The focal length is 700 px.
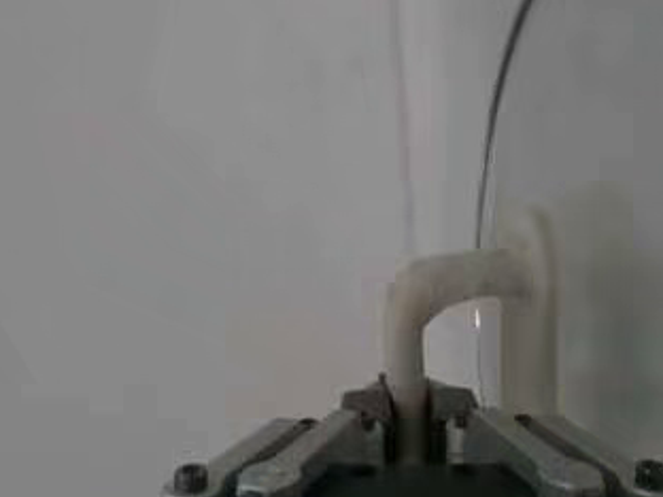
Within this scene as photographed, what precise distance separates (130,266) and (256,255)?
0.086m

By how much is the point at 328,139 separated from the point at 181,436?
23.7 centimetres

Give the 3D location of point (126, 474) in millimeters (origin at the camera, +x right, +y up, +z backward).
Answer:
(-146, -161, -509)

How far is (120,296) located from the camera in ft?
1.613

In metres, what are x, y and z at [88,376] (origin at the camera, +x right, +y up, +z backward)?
(-0.169, -0.089, -0.497)

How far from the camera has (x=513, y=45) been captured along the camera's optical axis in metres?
0.281

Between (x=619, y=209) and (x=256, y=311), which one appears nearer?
(x=619, y=209)

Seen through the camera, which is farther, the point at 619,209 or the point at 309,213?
the point at 309,213

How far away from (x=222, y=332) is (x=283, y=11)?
22.8 cm

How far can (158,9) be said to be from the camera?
0.470 metres

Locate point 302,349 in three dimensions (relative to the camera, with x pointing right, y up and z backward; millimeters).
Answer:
(-20, -73, -511)

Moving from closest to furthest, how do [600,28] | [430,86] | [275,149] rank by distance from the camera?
1. [600,28]
2. [430,86]
3. [275,149]

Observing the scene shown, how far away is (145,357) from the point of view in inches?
19.67

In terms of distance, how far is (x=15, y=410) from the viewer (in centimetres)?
49.5

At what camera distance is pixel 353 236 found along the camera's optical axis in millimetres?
507

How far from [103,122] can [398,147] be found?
0.670 ft

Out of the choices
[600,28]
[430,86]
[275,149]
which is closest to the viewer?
[600,28]

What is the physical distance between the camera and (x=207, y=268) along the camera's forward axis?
0.496m

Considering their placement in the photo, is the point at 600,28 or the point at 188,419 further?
the point at 188,419

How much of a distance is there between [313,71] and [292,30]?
0.031 m

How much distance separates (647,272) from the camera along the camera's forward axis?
0.652 ft

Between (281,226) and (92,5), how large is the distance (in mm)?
193

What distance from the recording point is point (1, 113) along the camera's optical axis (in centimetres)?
46.7
